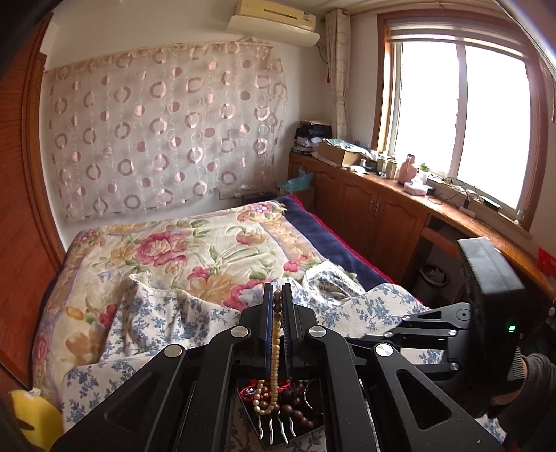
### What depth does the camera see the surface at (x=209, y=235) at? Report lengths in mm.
1071mm

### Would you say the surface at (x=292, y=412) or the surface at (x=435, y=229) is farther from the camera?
the surface at (x=435, y=229)

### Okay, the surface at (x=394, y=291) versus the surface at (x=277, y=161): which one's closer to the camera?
the surface at (x=394, y=291)

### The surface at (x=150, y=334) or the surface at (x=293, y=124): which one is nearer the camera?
the surface at (x=150, y=334)

